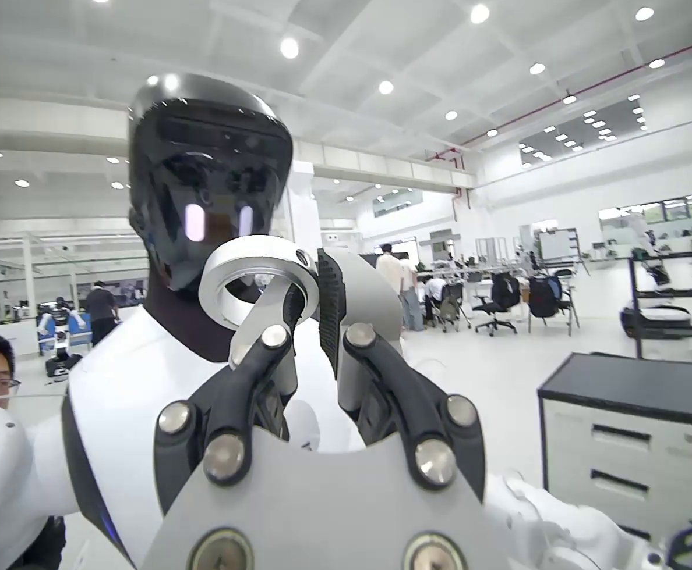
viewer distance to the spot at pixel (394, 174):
254.4 inches
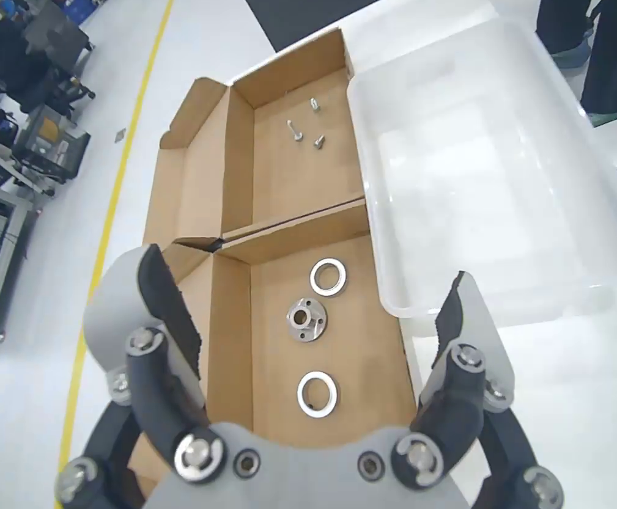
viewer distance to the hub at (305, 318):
15.0 inches
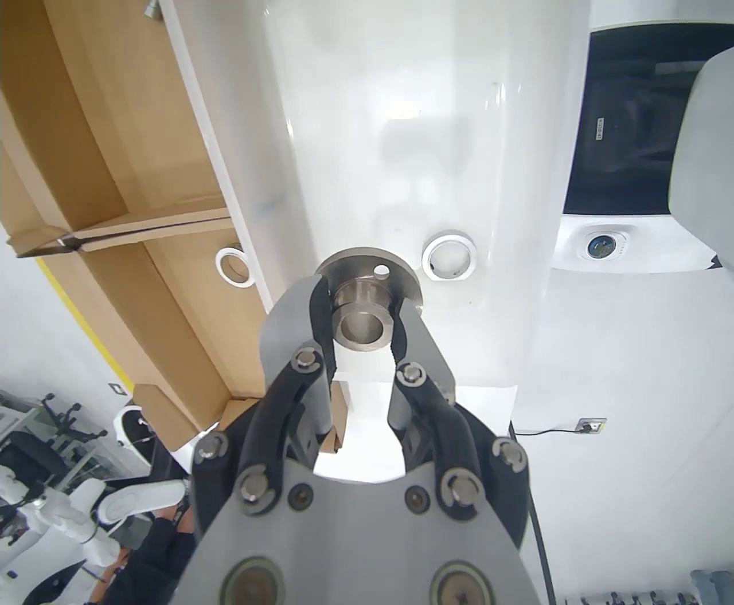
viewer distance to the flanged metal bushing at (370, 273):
4.9 inches
